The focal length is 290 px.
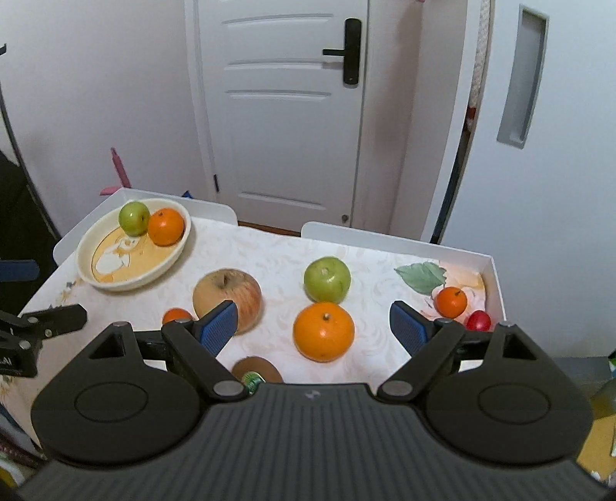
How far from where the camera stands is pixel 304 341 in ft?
0.85

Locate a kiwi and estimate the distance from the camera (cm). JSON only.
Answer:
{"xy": [257, 370], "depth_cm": 23.1}

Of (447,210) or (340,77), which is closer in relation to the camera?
(447,210)

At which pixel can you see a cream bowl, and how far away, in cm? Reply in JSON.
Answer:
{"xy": [96, 283], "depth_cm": 29.4}

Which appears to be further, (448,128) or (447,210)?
(447,210)

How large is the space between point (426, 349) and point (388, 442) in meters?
0.04

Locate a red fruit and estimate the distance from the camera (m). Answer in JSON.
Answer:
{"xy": [478, 320], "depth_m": 0.280}

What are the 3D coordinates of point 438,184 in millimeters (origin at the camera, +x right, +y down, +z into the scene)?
(183, -80, 381)

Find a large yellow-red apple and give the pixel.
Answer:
(227, 293)

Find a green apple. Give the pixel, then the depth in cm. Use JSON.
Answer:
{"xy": [134, 218], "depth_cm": 38.5}

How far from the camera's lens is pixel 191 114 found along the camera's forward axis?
4.082 ft

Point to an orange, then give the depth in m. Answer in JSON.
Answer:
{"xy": [166, 227], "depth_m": 0.374}

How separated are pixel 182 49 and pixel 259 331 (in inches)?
51.81

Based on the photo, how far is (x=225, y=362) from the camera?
0.27 m

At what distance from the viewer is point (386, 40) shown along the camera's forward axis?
855mm

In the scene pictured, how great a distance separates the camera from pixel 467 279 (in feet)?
1.13

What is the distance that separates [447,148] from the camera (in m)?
0.34

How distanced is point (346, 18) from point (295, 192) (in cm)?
86.2

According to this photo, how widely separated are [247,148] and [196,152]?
11.42 inches

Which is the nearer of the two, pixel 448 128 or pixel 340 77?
pixel 448 128

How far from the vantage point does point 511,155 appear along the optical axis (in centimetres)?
31.5

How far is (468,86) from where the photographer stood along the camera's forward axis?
280 millimetres

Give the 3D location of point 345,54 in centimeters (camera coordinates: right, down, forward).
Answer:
(13.0, -70.2, 92.0)
